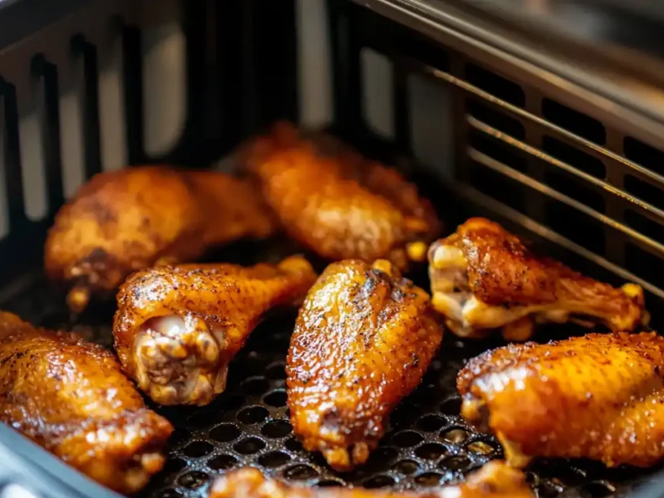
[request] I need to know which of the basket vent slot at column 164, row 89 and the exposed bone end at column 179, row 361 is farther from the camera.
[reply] basket vent slot
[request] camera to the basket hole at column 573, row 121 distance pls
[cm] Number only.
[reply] 52.8
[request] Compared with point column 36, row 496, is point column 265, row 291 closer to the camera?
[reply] No.
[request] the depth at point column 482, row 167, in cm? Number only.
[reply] 57.3
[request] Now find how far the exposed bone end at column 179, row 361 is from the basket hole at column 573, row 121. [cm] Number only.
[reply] 14.2
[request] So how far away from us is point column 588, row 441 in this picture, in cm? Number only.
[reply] 47.8
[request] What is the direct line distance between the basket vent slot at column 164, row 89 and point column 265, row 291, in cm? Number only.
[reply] 13.2
